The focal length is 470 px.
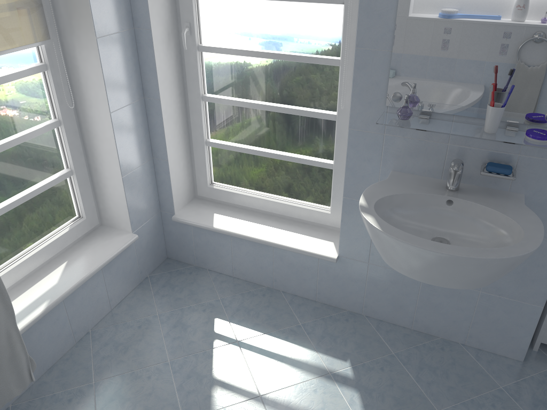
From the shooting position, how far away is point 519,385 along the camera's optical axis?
2.08 meters

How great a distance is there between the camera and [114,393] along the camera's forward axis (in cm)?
205

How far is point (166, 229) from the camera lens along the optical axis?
2.78m

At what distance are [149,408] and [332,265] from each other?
1.06 meters

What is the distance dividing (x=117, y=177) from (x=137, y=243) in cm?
41

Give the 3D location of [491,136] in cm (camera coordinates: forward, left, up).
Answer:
(165, -76, 24)

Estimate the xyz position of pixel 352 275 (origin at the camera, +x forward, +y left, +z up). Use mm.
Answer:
(2364, -396, -350)

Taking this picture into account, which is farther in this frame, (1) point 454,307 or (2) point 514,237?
(1) point 454,307

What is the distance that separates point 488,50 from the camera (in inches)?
65.0

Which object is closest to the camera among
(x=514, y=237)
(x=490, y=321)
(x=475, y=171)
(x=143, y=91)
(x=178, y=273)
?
(x=514, y=237)

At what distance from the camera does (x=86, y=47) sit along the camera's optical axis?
6.76 feet

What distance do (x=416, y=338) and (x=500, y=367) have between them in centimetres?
38

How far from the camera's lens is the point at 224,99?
2436mm

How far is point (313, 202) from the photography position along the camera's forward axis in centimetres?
251

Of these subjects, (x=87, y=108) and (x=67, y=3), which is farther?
(x=87, y=108)

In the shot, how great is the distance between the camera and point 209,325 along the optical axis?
2.40m

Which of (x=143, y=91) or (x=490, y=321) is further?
(x=143, y=91)

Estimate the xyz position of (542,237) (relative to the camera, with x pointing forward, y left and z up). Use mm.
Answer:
(1578, -896, -108)

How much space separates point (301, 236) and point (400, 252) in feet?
3.05

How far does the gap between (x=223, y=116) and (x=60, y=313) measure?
1.24m

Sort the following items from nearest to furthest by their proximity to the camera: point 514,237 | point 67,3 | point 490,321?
1. point 514,237
2. point 67,3
3. point 490,321

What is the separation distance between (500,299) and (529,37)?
111cm

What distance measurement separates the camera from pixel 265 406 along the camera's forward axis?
1993 mm
